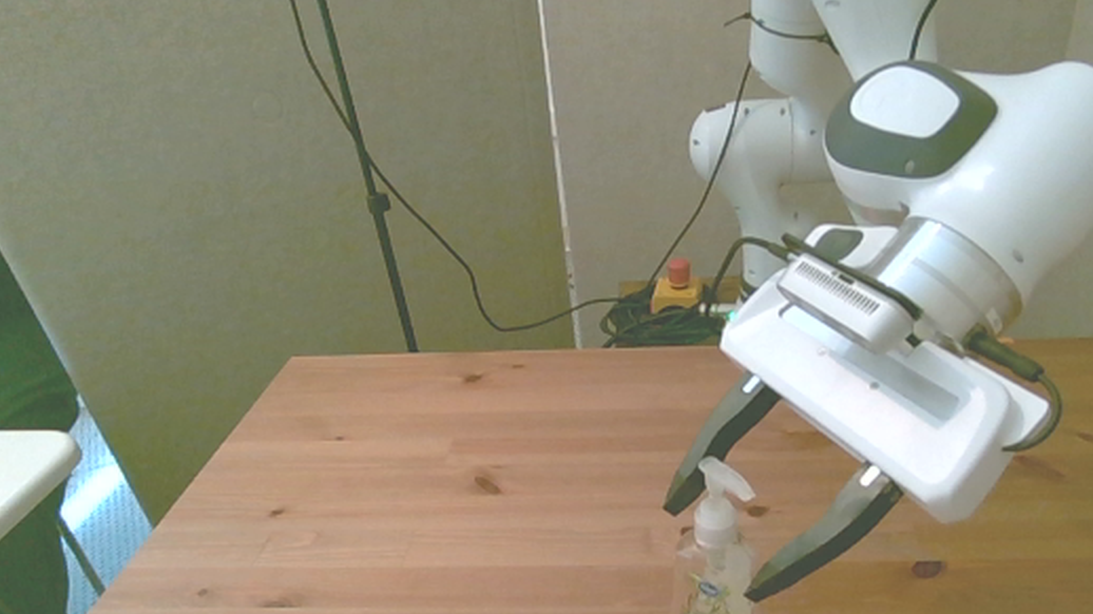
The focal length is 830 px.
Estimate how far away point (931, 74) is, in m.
0.48
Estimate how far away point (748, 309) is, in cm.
54.0
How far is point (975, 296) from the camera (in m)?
0.45
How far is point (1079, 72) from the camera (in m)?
0.46
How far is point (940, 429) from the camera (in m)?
0.43
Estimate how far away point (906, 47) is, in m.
0.64
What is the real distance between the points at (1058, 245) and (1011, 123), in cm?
7.3
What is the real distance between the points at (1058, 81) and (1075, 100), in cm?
1.9
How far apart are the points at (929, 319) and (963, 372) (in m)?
0.03
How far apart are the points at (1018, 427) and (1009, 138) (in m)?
0.16
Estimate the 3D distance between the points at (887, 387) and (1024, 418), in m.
0.07
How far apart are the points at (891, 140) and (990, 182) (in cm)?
6.3
